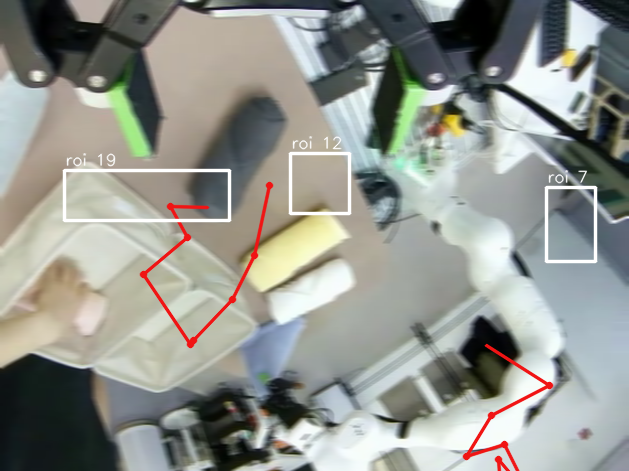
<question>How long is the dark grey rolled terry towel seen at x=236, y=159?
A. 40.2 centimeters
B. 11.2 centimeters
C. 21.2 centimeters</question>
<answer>C</answer>
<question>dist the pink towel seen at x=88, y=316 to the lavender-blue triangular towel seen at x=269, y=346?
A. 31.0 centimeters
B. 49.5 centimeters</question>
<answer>B</answer>
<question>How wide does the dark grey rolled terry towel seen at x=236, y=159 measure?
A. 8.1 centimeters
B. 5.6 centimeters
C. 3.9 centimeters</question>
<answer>A</answer>
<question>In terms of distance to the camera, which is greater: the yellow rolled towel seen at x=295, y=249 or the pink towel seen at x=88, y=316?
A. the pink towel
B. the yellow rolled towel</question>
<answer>B</answer>
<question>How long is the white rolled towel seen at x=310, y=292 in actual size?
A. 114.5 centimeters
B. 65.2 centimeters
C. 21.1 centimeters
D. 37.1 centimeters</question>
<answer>C</answer>
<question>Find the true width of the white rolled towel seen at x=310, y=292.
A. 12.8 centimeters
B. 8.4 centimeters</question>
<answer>B</answer>
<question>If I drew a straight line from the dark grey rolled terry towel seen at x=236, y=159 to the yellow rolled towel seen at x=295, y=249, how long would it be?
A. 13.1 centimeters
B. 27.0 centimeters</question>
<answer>B</answer>
